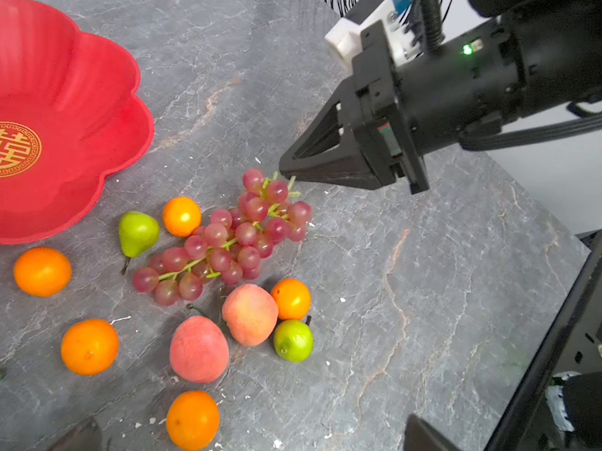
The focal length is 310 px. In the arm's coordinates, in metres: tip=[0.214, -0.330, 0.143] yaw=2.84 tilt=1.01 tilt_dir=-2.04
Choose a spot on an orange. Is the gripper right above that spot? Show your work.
Orange: at (192, 420)
Where the gripper would land: (204, 440)
Error right in the image: about -0.007 m
Error up in the image: about 0.010 m
Image right, in the arm's axes = (cos(yaw), sin(yaw)) = (cos(2.84), sin(2.84)) = (-0.955, 0.297)
Image up, in the arm's axes = (-sin(yaw), cos(yaw)) = (-0.297, -0.955)
Move = error right * image right + error up * image up = -0.007 * (-0.955, 0.297) + 0.010 * (-0.297, -0.955) = (0.004, -0.012) m
Goal = tip + move = (0.214, -0.330) + (0.004, -0.012) = (0.218, -0.342) m
Distance to move = sqrt(0.004^2 + (-0.012)^2) = 0.013 m
Lined up (within 0.02 m)? 0.013 < 0.02, so yes
